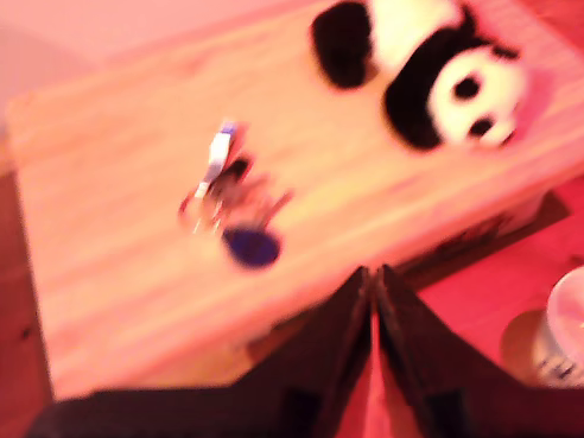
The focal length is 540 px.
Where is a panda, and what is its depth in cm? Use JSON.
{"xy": [456, 90], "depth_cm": 37.9}
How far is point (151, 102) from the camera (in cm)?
44.0
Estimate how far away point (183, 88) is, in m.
0.449
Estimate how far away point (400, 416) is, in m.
0.099
